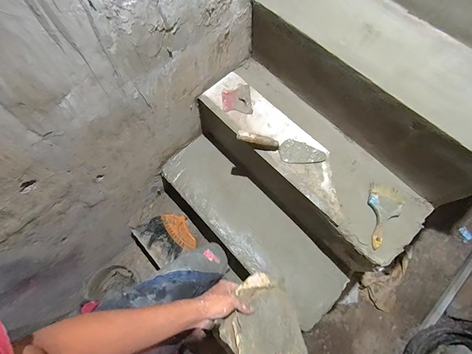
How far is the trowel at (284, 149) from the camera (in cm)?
88.3
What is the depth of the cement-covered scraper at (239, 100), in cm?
96.4
